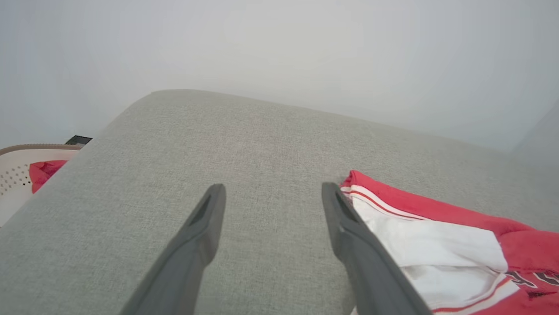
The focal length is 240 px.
the spot at (131,5) z distance from camera: 18.8 in
the spot at (427,262) z-depth: 8.9 in
direct distance the spot at (117,181)–the spot at (131,5): 16.6 in
distance from camera to the spot at (211,131): 13.4 in
farther item, the spot at (348,161) vs the spot at (70,219): The spot at (348,161)
the spot at (17,182) camera depth: 22.0 in
the spot at (117,181) camera depth: 10.5 in
